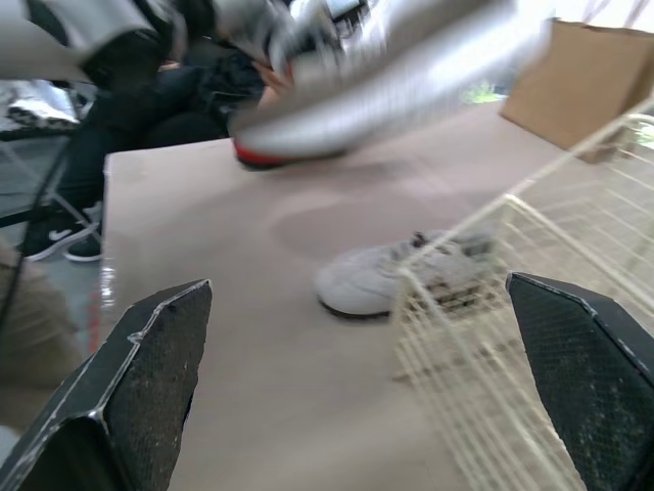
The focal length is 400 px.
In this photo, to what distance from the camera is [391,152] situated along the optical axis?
1.840ft

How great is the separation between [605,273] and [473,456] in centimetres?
14.2

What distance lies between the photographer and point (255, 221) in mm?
442

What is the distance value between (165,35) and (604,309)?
351 millimetres

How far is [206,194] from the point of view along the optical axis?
19.18 inches

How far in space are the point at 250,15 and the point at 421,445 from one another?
40.4 centimetres

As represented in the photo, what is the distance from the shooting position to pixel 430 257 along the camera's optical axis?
30.6 centimetres

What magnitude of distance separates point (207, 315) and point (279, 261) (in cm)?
29.2

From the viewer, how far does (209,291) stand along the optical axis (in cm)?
10.3

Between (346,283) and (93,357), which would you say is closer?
(93,357)

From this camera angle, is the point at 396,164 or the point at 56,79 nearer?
the point at 56,79

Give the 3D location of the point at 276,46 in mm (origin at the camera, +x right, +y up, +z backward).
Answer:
(-49, 205, -402)

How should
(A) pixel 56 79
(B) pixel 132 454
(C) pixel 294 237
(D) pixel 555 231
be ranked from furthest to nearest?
(C) pixel 294 237
(A) pixel 56 79
(D) pixel 555 231
(B) pixel 132 454

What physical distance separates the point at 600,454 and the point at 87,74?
365 millimetres

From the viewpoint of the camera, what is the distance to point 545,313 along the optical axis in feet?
0.279

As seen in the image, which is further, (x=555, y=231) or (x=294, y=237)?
(x=294, y=237)

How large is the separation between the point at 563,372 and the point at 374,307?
236 millimetres

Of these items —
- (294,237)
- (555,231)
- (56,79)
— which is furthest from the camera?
(294,237)

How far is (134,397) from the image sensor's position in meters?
0.063

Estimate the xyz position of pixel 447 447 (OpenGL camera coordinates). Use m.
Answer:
(0.078, -0.127, -0.254)

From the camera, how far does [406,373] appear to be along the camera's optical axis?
29.5cm

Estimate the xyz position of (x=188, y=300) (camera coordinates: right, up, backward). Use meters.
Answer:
(-0.030, -0.011, -0.088)

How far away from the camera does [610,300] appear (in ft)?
0.245
